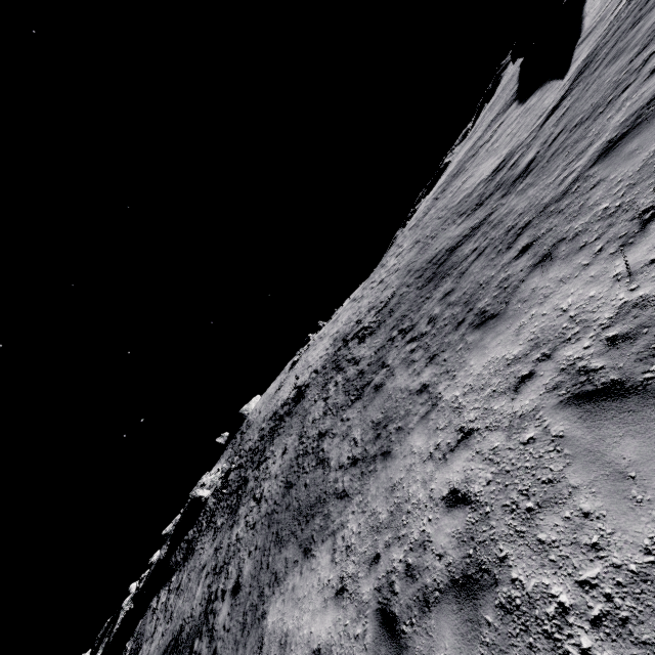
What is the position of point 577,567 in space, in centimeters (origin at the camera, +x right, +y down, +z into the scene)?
(207, 198, 270)

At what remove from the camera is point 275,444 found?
25844 mm

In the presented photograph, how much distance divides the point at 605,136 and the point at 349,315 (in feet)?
84.9

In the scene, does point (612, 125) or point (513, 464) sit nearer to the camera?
point (513, 464)

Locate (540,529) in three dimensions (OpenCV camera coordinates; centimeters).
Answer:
(208, 197, 319)

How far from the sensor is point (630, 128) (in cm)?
613

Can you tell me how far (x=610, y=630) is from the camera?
2283mm

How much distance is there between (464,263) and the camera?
462 inches

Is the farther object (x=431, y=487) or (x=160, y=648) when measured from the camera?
(x=160, y=648)

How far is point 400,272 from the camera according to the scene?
2203 cm

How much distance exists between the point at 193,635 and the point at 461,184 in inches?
1171

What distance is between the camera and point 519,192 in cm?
1072

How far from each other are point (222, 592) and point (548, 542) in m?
17.4

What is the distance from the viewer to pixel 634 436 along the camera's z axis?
9.51ft

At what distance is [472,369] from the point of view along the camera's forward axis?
669cm

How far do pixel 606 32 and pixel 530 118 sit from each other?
13.6 ft

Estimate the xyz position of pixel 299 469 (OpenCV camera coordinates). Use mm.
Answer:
(-1331, 6702, 15484)

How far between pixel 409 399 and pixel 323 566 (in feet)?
15.3

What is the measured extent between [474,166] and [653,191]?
21.2 m

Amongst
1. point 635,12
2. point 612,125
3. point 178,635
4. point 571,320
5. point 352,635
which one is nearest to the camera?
point 571,320

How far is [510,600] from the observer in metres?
3.07

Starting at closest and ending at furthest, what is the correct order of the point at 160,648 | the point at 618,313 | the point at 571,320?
the point at 618,313 < the point at 571,320 < the point at 160,648

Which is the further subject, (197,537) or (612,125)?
(197,537)
